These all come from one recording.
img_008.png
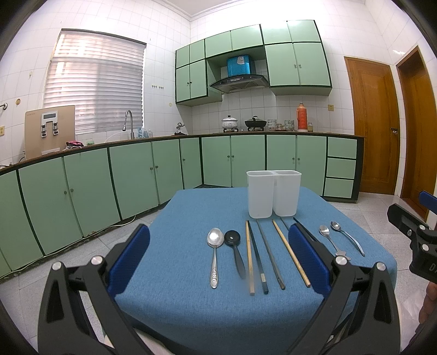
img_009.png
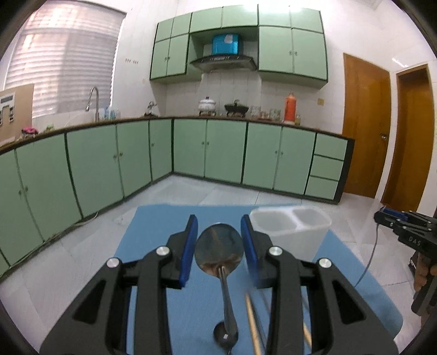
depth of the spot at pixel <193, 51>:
1.79 m
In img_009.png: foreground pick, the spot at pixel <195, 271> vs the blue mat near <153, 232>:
the spot at pixel <195, 271>
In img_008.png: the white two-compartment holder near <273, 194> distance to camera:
0.45 m
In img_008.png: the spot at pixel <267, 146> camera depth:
1.91 m
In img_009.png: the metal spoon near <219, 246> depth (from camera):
0.11 m
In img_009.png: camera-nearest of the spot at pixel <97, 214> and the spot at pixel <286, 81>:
the spot at pixel <97, 214>
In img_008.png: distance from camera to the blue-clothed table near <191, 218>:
0.47 m
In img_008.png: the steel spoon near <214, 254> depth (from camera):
0.31 m
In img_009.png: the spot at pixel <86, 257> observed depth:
0.74 m
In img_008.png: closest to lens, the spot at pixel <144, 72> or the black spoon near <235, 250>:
the black spoon near <235, 250>
